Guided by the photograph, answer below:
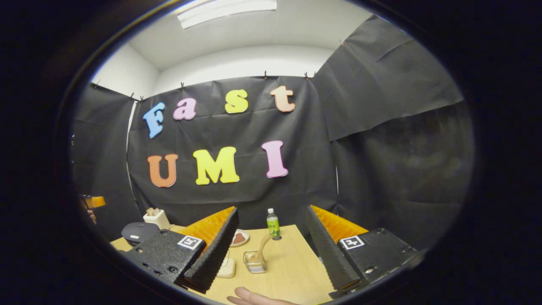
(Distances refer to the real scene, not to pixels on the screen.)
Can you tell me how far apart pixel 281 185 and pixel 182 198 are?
2.641ft

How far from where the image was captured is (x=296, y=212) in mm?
975

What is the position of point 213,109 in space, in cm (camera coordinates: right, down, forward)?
(-47.7, -42.9, 98.9)

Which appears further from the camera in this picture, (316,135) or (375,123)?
(316,135)

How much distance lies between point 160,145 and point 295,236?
1276 millimetres

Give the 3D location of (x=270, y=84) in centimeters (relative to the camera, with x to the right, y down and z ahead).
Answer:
(-1.1, -74.3, 109.2)

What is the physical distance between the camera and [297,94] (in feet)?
3.58

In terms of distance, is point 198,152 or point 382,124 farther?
point 198,152

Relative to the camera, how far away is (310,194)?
990 mm

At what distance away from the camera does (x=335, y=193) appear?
0.97 m

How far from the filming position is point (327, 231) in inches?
3.52

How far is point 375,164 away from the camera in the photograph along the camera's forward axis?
60.7 centimetres

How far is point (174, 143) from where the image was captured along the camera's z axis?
2.989 feet

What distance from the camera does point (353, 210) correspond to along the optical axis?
2.574 ft

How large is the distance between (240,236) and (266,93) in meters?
1.23

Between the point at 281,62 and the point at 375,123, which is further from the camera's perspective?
the point at 281,62

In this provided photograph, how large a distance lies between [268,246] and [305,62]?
2030mm

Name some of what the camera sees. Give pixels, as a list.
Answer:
- table (292, 262)
- ceiling lamp (226, 7)
